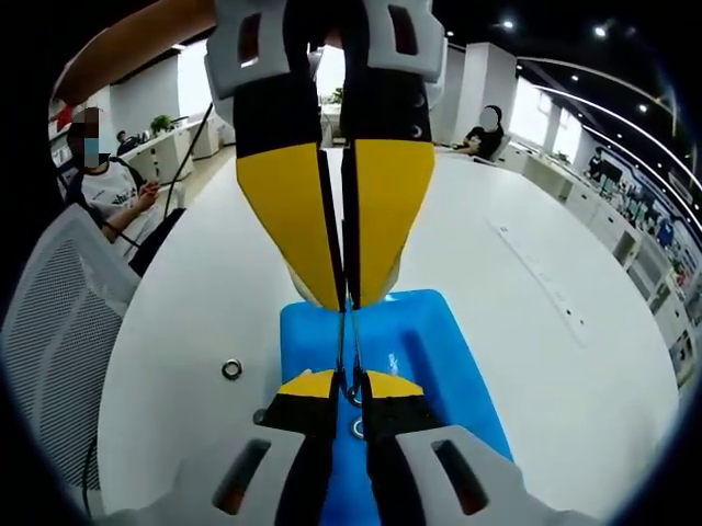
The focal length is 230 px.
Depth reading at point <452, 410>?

From where the picture was taken, point <452, 410> is about 13.7 cm away.

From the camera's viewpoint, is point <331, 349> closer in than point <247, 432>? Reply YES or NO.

NO

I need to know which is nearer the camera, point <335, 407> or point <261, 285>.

Of the two, point <335, 407> and point <261, 285>, the one nearest the camera is point <335, 407>.

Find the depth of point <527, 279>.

The camera's distance to point <527, 279> comes out to 27.0 cm.

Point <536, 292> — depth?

The range from the camera to point <536, 292> is 25.3 cm.

